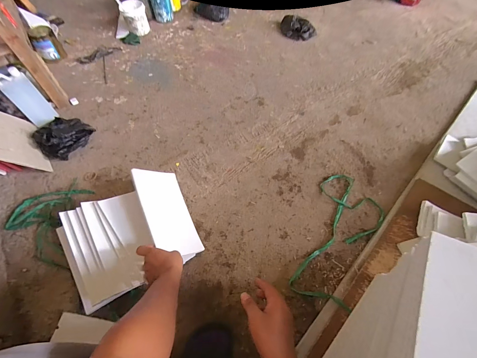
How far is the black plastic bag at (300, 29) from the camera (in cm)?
133.6
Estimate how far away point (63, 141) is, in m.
0.920
